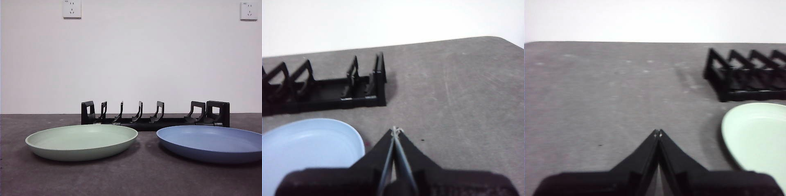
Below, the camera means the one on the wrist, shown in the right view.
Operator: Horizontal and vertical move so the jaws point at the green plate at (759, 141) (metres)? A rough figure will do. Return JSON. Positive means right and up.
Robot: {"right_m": 0.16, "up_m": -0.09}
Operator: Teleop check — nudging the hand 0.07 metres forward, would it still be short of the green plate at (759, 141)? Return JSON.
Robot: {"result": true}
